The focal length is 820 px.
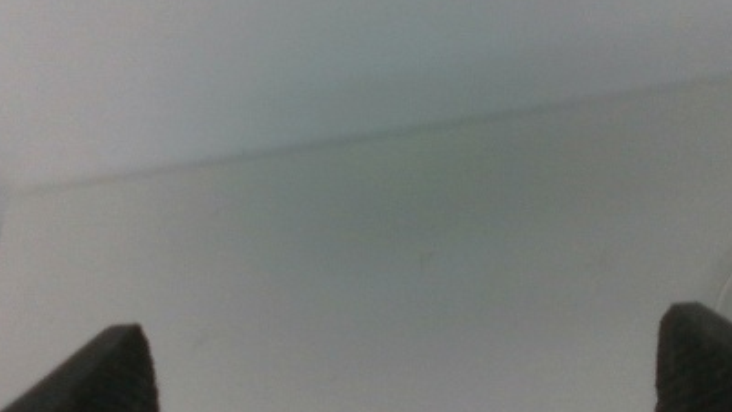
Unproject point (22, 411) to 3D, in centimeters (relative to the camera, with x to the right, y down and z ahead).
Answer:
(-3.7, 2.2, 9.3)

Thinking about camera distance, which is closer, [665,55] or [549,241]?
[549,241]

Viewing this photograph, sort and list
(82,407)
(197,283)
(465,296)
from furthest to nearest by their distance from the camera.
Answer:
(197,283) → (465,296) → (82,407)

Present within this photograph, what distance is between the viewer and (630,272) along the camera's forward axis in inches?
20.11

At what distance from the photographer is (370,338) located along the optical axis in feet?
1.649

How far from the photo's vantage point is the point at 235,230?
57.8 cm

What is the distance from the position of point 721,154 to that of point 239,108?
0.342 m

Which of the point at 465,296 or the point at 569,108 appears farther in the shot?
the point at 569,108

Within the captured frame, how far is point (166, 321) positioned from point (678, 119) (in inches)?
15.26

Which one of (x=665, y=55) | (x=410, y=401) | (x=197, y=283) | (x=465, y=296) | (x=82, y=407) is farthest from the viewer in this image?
(x=665, y=55)

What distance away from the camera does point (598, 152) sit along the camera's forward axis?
1.922 ft

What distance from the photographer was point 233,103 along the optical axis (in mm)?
583

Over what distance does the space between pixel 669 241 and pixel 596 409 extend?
13.3cm

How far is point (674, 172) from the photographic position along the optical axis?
565mm

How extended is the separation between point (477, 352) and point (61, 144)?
32.8 centimetres

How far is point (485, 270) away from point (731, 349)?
0.429 metres

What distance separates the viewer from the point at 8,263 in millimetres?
583

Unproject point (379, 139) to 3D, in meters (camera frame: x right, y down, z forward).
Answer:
(0.010, -0.050, 0.622)

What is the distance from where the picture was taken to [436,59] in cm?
57.4

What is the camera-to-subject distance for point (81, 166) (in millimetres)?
612

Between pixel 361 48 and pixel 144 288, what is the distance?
0.216 meters

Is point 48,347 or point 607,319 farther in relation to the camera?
point 48,347

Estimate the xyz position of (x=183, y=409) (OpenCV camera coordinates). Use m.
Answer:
(-0.105, 0.117, 0.488)
